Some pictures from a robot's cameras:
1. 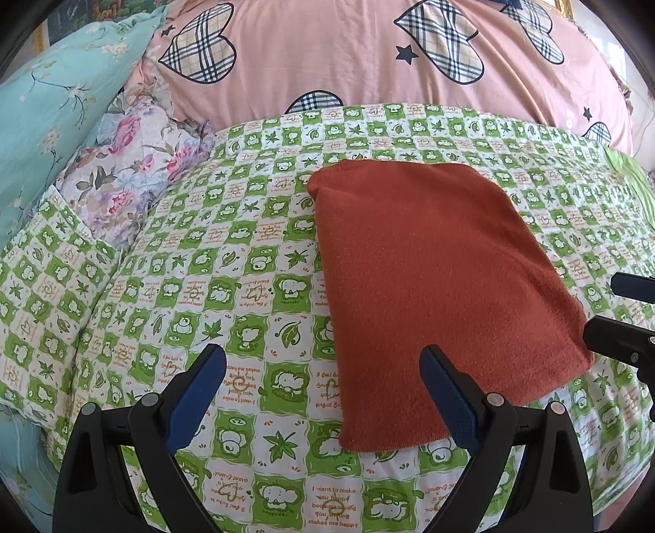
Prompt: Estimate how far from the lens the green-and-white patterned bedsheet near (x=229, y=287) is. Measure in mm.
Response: 264

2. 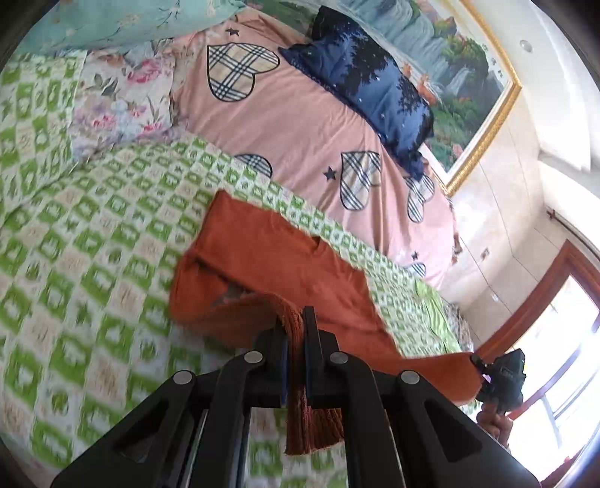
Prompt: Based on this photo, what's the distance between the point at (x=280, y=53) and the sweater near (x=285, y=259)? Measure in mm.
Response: 566

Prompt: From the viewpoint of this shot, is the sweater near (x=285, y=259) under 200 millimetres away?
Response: no

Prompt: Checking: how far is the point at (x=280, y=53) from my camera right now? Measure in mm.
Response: 467

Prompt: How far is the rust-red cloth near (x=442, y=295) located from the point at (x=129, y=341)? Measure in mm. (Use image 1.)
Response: 335

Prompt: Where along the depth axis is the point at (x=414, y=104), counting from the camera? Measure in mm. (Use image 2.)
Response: 613

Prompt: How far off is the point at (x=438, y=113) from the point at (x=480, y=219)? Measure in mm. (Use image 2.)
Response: 789

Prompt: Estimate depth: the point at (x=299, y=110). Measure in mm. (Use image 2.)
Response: 538

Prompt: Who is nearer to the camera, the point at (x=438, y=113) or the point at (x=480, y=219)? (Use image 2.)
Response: point at (x=438, y=113)

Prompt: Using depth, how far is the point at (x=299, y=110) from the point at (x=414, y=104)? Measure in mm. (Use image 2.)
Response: 439

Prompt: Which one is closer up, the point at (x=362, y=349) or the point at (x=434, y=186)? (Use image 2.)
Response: point at (x=362, y=349)

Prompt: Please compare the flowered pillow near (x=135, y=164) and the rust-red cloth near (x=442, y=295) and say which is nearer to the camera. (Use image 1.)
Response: rust-red cloth

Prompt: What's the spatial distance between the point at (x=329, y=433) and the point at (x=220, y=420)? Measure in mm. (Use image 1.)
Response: 92

